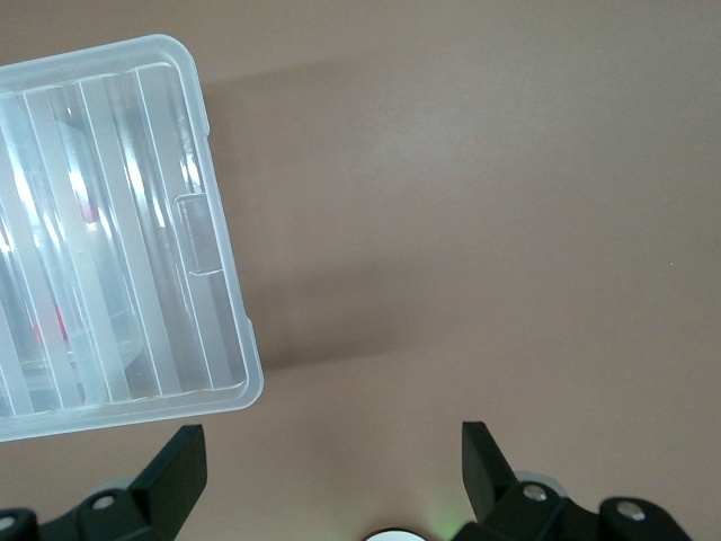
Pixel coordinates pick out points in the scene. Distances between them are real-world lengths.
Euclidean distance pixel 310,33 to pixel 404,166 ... 21.7 cm
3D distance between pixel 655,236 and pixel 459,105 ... 32.9 cm
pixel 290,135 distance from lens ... 60.4 cm
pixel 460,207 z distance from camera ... 61.0 cm
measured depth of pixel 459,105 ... 58.6 cm
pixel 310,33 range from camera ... 57.9 cm
